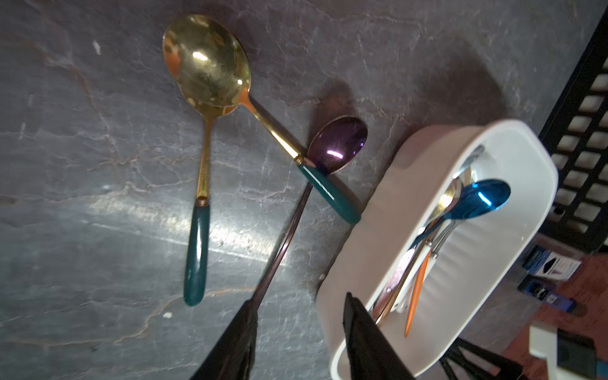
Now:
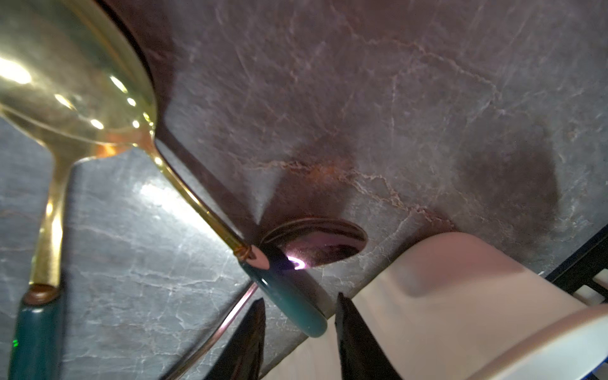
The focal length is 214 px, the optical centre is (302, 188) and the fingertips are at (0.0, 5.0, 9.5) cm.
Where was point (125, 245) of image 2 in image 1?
[235, 171]
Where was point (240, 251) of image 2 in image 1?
[298, 157]
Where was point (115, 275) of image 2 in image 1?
[231, 193]
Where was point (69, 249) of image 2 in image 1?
[210, 177]
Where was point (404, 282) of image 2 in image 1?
[401, 162]
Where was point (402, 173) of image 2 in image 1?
[380, 93]
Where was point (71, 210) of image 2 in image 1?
[210, 151]
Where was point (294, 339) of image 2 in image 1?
[341, 240]
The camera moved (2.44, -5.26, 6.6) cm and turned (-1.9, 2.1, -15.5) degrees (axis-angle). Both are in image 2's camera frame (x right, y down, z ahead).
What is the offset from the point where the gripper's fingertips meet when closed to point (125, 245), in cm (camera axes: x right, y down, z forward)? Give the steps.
In image 1: (235, 171)
Lens distortion: small
Corrected for the turn = (235, 171) rotated by (1.9, -2.1, 15.5) degrees = (234, 145)
Shift in x = 234 - 125 = 109 px
Pixels from centre = 234 - 302 = -68 px
Depth = (focal length × move right - pixels from centre × move ahead) / shift = (214 × 2.44 - (-68) × 6.6) / 109 = (522.16 - (-448.8)) / 109 = 970.96 / 109 = 8.9 cm
Right of the camera ≈ -7.4 cm
Down from the camera ≈ 2.2 cm
Offset = (right, down, depth) - fingertips = (-7.4, 2.2, 8.9) - (0.0, 5.0, 9.5) = (-7.4, -2.8, -0.6) cm
Between the fingers? no
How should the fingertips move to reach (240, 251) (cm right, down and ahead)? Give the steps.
In image 1: (298, 157)
Lens distortion: small
Corrected for the turn = (298, 157) rotated by (1.9, -2.1, 15.5) degrees = (300, 149)
Shift in y = 149 - 251 = -102 px
Pixels from centre = 149 - 188 = -39 px
Depth = (focal length × move down - pixels from centre × move ahead) / shift = (214 × (-5.26) - (-39) × 6.6) / (-102) = (-1125.64 - (-257.4)) / (-102) = -868.24 / (-102) = 8.5 cm
Right of the camera = (x - centre x) × depth / focal length = (240 - 302) × 8.5 / 214 = -2.5 cm
Down from the camera = (y - centre y) × depth / focal length = (251 - 188) × 8.5 / 214 = 2.5 cm
Offset = (right, down, depth) - fingertips = (-2.5, 2.5, 8.5) - (0.0, 5.0, 9.5) = (-2.5, -2.5, -1.0) cm
Between the fingers? no
